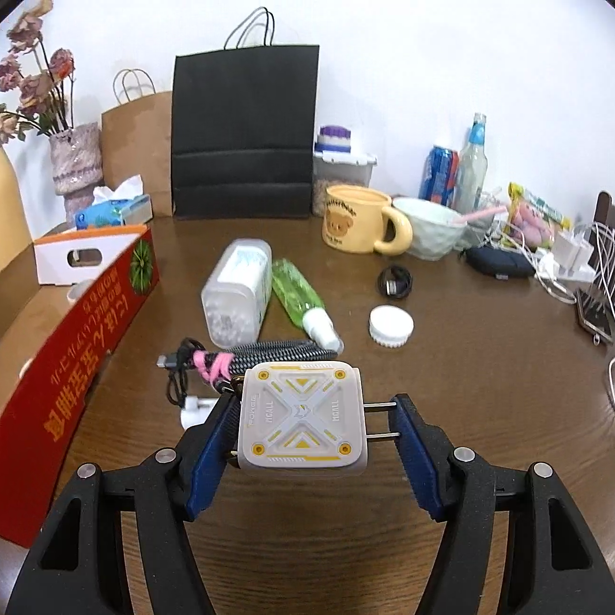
Question: If the photo were flipped upside down, which of the yellow mug or the white lid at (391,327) would end up nearer the top edge?
[a] the white lid [b] the yellow mug
Answer: [a]

Question: If a lid made to fit the yellow mug were put over the white lid, would it be too small?
[a] no [b] yes
Answer: [a]

Question: Someone mistakenly called the smaller of these two the bigger one. Which did they call bigger, the yellow mug or the white lid?
[a] the white lid [b] the yellow mug
Answer: [a]

Question: Suppose the image is rotated 180 degrees. Which of the yellow mug or the white lid would end up nearer the bottom edge?
[a] the yellow mug [b] the white lid
Answer: [a]

